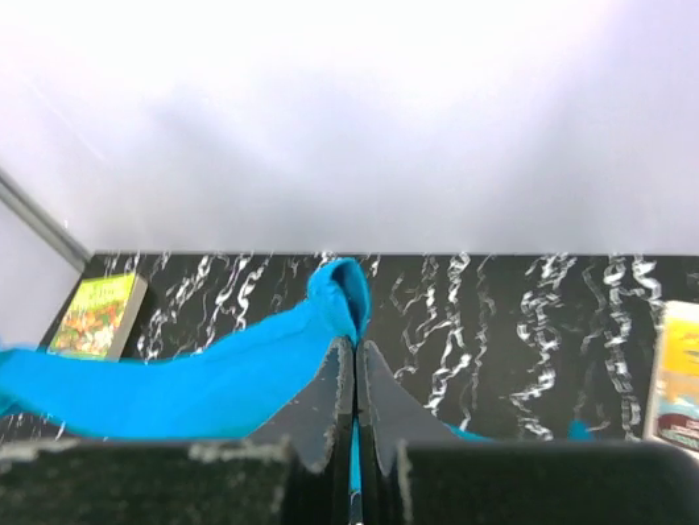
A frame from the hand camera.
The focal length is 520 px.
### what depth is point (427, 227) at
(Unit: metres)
0.776m

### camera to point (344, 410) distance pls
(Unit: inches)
3.6in

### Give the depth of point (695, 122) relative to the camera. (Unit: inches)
21.5in

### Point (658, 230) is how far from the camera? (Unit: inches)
26.7in

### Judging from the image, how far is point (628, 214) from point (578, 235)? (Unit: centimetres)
7.2cm

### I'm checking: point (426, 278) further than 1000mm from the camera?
No

